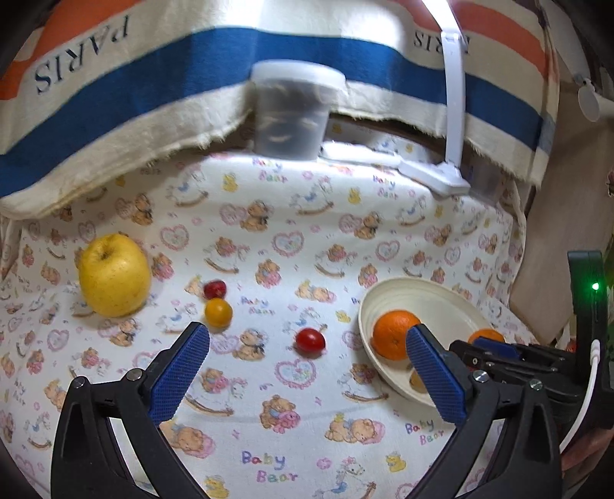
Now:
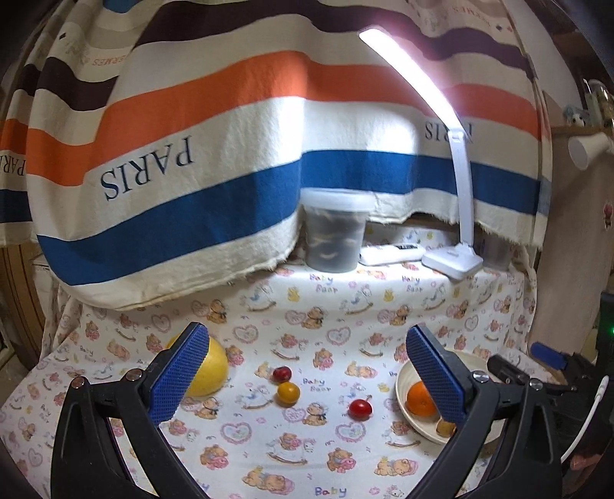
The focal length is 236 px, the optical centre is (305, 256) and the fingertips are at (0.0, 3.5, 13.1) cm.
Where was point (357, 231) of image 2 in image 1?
[318, 112]
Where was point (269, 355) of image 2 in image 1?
[203, 265]
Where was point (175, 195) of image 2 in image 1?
[103, 71]
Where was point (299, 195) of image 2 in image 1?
[250, 70]
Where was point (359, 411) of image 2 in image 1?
[309, 344]
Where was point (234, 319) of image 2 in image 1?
[161, 218]
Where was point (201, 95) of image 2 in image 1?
out of view
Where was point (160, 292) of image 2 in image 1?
[76, 185]
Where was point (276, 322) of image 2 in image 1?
[210, 220]
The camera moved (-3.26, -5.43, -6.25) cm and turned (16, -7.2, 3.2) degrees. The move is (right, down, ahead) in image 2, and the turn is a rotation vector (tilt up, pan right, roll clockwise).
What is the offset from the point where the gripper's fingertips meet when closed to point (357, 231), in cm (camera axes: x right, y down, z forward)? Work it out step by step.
In image 1: (318, 112)
Lens distortion: too large to triangulate
Depth ≈ 30.5 cm
Right of the camera = (x - centre x) * depth / focal length = (357 - 305) * 30.5 / 236 = 6.7 cm
Down from the camera = (y - centre y) * depth / focal length = (231 - 256) * 30.5 / 236 = -3.2 cm
From the fingertips = (right, down, depth) - fingertips = (6.7, -3.2, 30.5) - (0.0, 3.5, 13.1) = (6.7, -6.7, 17.4) cm
Between the fingers? no
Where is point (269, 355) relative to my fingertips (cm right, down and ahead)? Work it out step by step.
In image 1: (203, 265)
Lens distortion: too large to triangulate
Depth ≈ 32.1 cm
Right of the camera ≈ -5.3 cm
Down from the camera ≈ 14.4 cm
From the fingertips = (right, down, depth) - fingertips = (-5.3, 14.4, 32.1) - (0.0, 3.5, 13.1) = (-5.3, 10.9, 19.0) cm
Between the fingers? no
